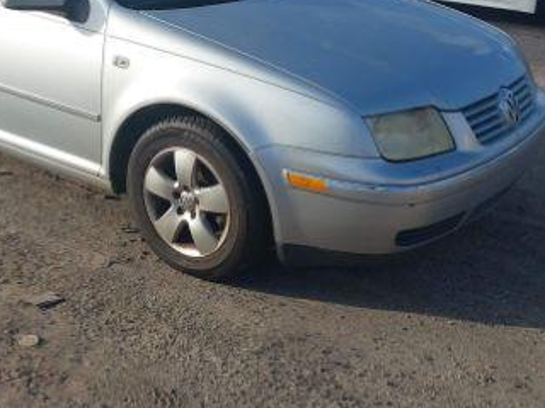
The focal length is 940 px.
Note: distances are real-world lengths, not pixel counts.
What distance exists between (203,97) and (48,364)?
1.19m

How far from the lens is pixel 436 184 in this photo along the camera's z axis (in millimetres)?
3651

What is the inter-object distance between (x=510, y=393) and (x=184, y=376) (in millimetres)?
1126

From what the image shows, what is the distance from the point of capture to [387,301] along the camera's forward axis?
3992mm

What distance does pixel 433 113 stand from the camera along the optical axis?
377 centimetres

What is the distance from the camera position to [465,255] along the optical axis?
4.42 meters

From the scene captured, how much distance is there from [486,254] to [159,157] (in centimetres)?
158

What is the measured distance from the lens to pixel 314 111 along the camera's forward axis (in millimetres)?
3579

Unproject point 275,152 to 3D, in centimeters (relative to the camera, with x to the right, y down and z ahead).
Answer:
(1, -20, 362)

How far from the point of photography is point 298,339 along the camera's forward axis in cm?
367

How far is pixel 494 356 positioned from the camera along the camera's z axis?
364 centimetres

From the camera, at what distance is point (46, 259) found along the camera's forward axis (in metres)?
4.20

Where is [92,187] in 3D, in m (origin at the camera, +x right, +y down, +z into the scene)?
(-0.87, -0.08, 4.51)

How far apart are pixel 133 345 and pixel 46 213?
134 centimetres

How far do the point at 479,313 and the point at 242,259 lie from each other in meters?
0.97

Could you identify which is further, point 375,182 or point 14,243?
point 14,243

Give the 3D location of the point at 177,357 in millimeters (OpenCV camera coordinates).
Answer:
(-351, 568, 3513)

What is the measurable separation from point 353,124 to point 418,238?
542mm

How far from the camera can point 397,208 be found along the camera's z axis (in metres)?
3.60
